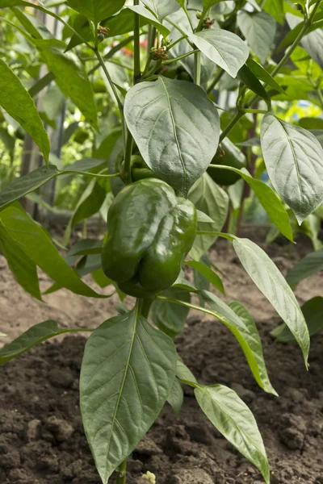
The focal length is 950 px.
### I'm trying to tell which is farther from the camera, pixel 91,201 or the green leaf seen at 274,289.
Pixel 91,201

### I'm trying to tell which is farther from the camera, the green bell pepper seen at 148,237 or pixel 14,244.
Pixel 14,244

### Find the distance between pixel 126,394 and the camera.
Approximately 75.0 cm

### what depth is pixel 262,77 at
Approximately 78.5 cm

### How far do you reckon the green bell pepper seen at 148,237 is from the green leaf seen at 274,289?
Approximately 11.5 cm

